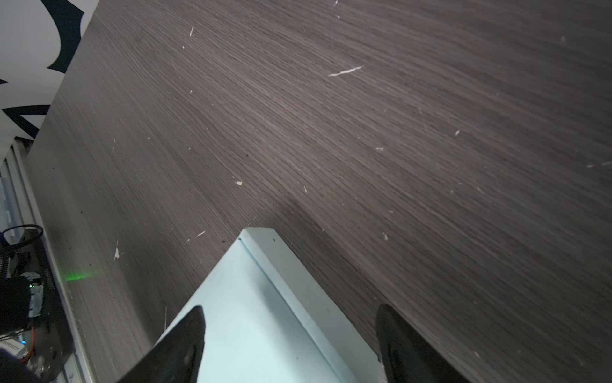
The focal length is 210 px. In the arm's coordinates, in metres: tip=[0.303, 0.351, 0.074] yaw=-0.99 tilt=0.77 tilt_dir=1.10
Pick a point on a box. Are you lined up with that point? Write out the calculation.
Box: pixel (258, 315)
Where the gripper would land if lowered vertically: (304, 304)
Error right in the picture ~ -0.025 m
Error up in the picture ~ -0.007 m
Picture right, in the arm's axes = (cos(yaw), sin(yaw)) = (cos(-0.99), sin(-0.99)) = (0.549, -0.836)
Picture up, in the arm's axes = (-sin(yaw), cos(yaw)) = (0.836, 0.549)
Move = error right * picture right + error up * picture up = -0.025 * (0.549, -0.836) + (-0.007) * (0.836, 0.549) = (-0.020, 0.017) m
Goal = tip + move = (0.303, 0.351) + (-0.020, 0.017) = (0.283, 0.368) m
Length of the move = sqrt((-0.020)**2 + 0.017**2) = 0.026 m
Lined up (within 0.02 m)? 0.026 >= 0.02, so no
